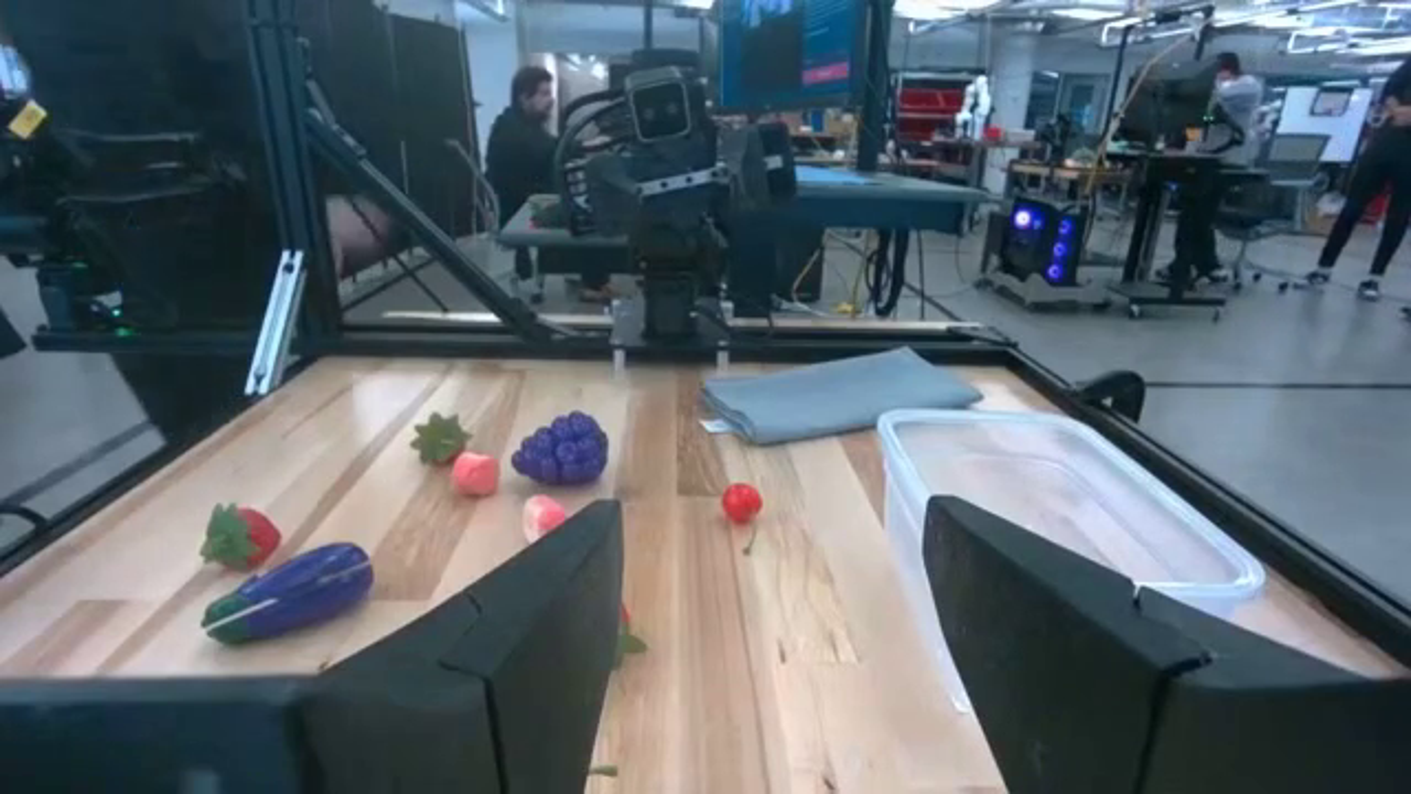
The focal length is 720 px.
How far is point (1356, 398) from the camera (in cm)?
326.1
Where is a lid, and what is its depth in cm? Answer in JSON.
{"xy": [1173, 548], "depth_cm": 33.0}
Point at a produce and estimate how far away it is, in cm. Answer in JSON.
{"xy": [292, 596], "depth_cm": 34.3}
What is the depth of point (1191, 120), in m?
4.21
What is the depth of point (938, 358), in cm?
78.9
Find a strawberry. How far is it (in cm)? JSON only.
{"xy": [243, 537], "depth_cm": 38.9}
